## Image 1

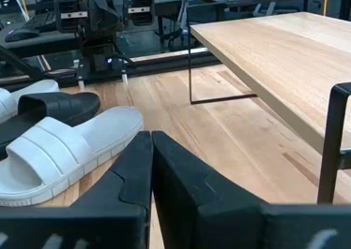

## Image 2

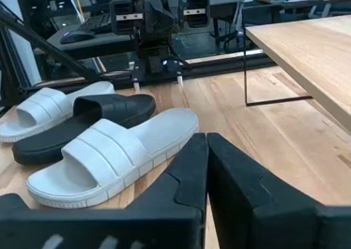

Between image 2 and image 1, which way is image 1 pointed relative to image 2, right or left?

right

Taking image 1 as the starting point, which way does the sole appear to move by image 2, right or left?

right

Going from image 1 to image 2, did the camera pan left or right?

left

